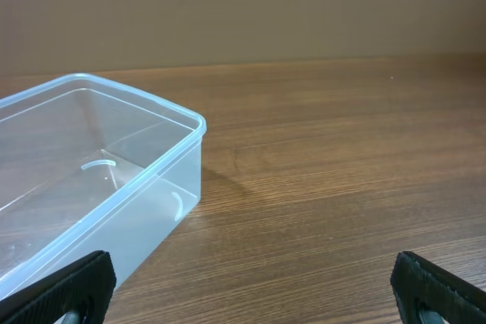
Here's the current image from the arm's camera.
In this image, how far are the gripper's fingertips from the container seen at [82, 147]? (in m) Just the number. Answer: 0.337
